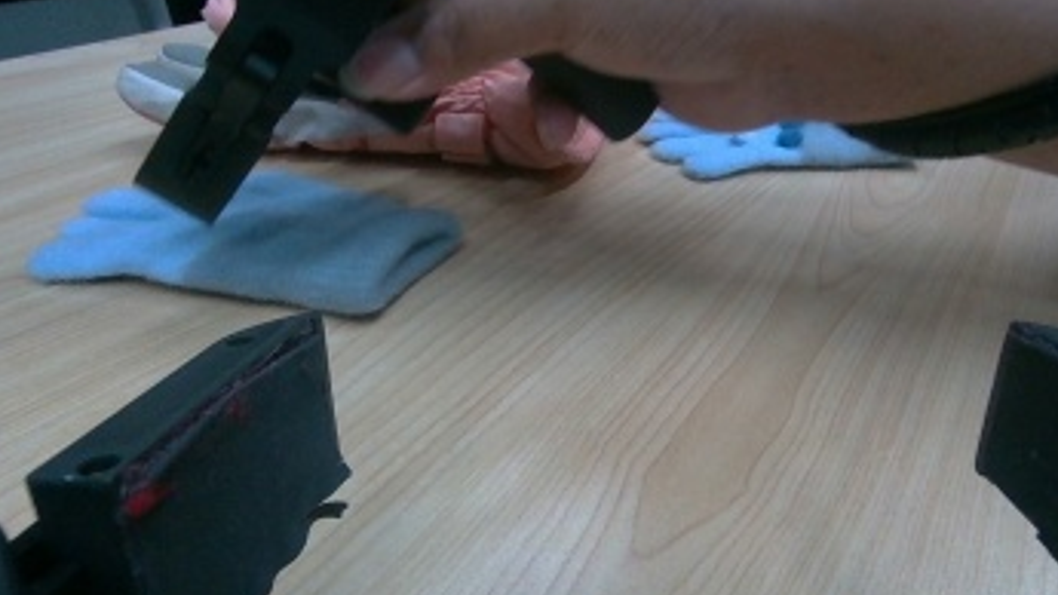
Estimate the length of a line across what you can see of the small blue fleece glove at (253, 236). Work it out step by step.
True size ≈ 13.2 cm
Endpoints: (80, 217), (443, 258)
Size in pixels = √((443 - 80)² + (258 - 217)²) = 365 px
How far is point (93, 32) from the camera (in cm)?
102.7
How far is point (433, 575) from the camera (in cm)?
13.8
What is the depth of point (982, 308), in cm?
22.7
